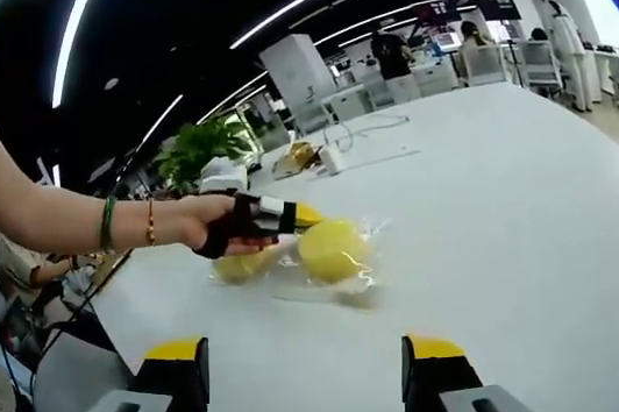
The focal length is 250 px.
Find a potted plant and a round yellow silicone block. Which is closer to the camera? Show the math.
Potted plant: at (198, 143), depth: about 76.4 cm
Round yellow silicone block: at (334, 253), depth: about 26.7 cm
Comparison: 26.7 < 76.4
Answer: round yellow silicone block
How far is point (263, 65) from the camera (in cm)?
479.8
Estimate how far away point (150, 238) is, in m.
0.273
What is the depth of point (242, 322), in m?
0.299
